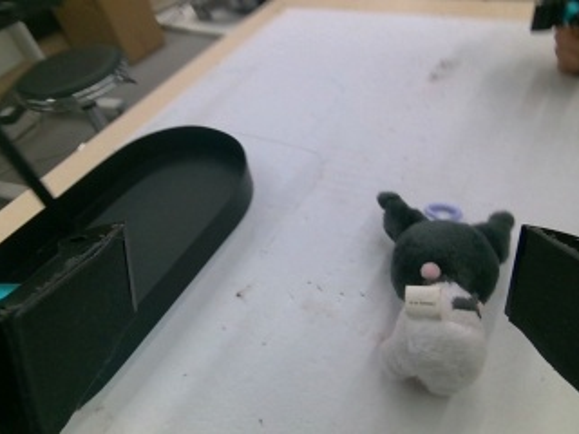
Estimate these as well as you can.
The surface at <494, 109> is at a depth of 39.0 cm.
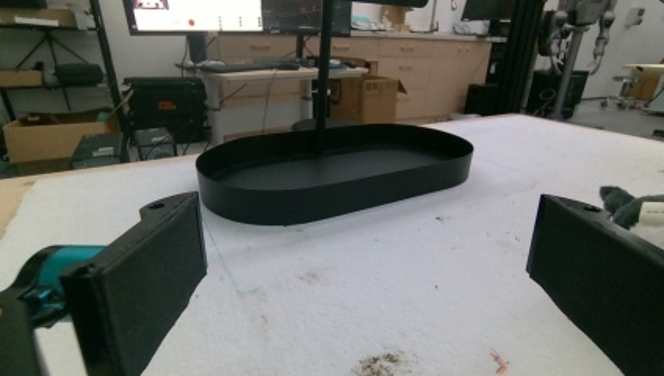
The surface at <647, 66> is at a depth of 352.7 cm.
